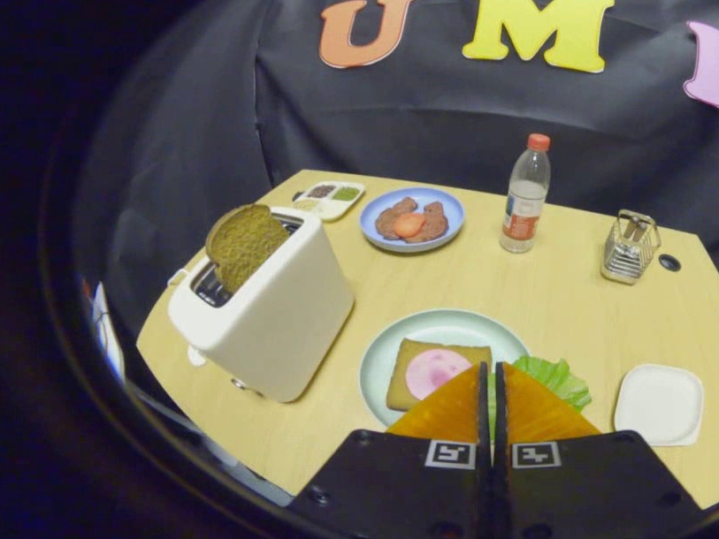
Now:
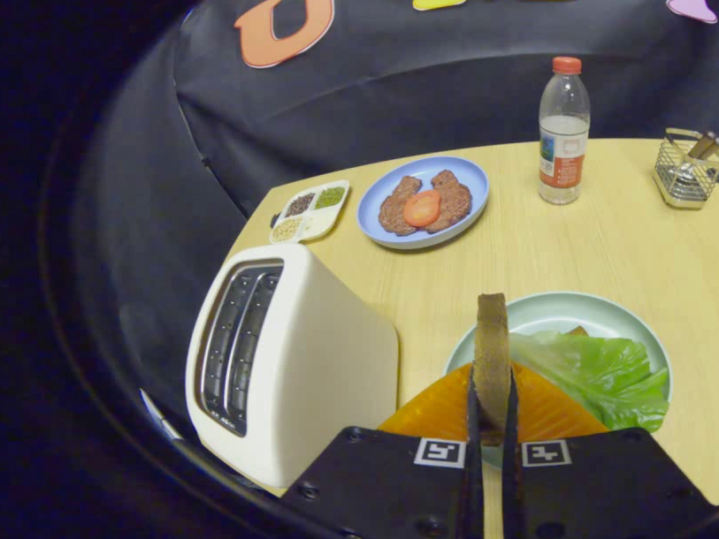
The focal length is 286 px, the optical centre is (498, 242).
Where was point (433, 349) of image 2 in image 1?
[373, 322]
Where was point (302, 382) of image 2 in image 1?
[283, 291]
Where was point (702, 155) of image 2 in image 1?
[634, 236]
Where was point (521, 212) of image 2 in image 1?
[479, 249]
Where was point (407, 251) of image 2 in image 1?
[386, 251]
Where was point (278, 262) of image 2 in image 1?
[298, 221]
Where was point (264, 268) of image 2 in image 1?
[287, 221]
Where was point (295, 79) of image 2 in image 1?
[354, 86]
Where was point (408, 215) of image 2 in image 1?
[396, 226]
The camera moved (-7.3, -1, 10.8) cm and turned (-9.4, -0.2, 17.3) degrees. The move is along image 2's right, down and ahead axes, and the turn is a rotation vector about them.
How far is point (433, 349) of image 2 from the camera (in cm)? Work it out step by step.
Match in image 1: (373, 322)
Lens distortion: too large to triangulate
Estimated depth: about 26.1 cm
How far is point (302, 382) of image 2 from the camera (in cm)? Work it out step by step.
Match in image 1: (283, 291)
Lens distortion: too large to triangulate
Estimated depth: about 10.4 cm
